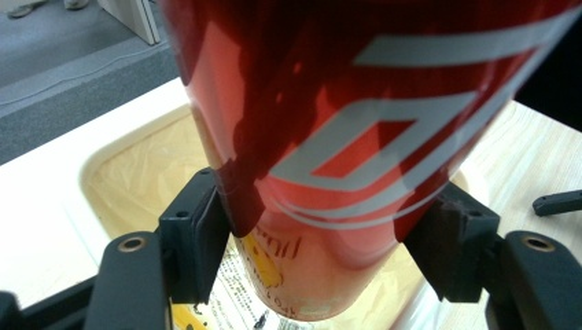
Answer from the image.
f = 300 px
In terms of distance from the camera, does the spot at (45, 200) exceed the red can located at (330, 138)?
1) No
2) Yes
2
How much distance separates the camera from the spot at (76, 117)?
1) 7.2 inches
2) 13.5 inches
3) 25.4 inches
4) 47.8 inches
4
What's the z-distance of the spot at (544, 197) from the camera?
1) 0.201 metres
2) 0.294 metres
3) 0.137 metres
2
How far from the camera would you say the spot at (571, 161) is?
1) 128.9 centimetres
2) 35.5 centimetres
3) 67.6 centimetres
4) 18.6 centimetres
2
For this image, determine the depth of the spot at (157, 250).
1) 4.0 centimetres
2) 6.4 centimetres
2
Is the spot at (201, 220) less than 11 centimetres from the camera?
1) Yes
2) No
1
